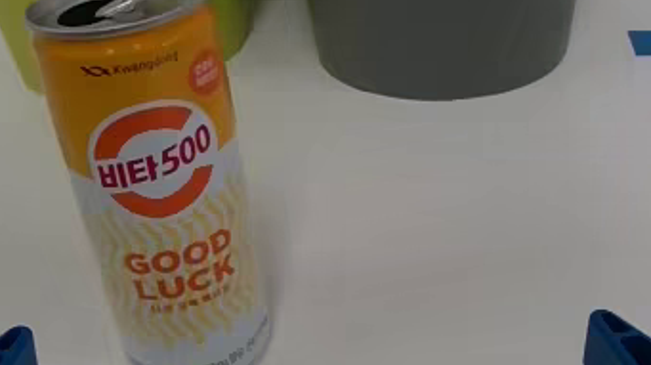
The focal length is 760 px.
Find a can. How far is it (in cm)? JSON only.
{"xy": [138, 94], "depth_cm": 19.5}
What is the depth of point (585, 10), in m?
0.515
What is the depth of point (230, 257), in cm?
23.5
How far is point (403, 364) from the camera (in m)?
0.259
